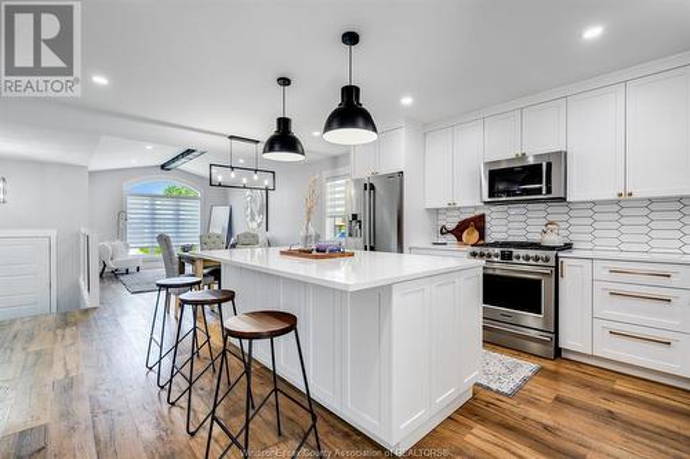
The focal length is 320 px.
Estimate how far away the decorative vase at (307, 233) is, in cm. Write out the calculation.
Edges: (307, 221), (308, 248)
Physical size: about 22.5 cm
Apparent size = sqrt((308 - 307)^2 + (248 - 221)^2) = 27 px
Distance = focal length * physical size / apparent size = 320 * 22.5 / 27 = 266.7 cm
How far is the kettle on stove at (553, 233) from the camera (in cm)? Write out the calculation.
Edges: (552, 221), (552, 246)
Physical size: about 24.6 cm
Apparent size = 246 - 221 = 25 px
Distance = focal length * physical size / apparent size = 320 * 24.6 / 25 = 314.9 cm
